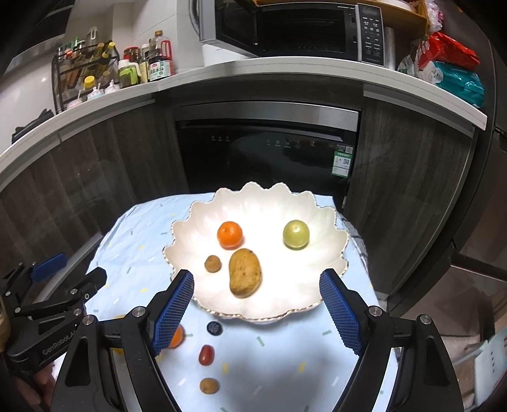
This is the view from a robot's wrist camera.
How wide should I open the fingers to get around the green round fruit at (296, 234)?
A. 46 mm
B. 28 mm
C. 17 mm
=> A
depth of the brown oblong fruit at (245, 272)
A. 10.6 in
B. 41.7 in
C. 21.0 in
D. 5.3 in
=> A
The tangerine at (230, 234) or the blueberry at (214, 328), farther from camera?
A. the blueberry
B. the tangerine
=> B
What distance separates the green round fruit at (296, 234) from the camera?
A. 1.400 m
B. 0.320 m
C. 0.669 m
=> B
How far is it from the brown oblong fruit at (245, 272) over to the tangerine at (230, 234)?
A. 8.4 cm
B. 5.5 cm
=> A
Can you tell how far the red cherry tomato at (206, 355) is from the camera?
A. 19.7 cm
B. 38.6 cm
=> A
